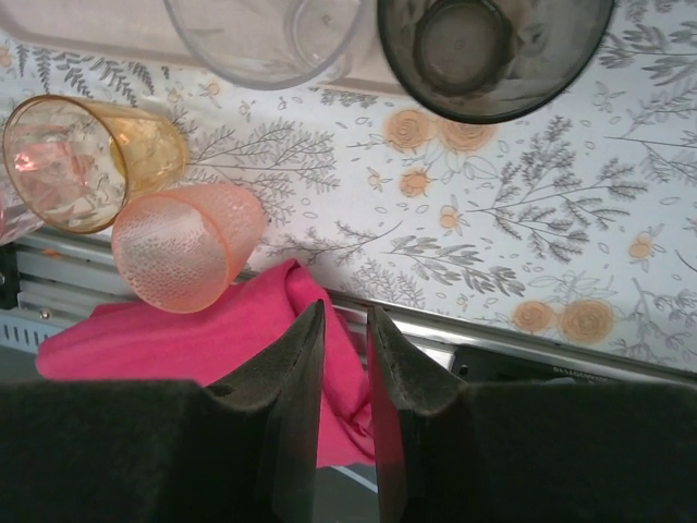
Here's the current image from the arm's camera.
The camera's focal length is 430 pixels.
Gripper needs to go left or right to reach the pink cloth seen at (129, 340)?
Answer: left
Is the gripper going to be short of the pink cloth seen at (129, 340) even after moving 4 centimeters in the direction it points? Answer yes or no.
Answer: yes
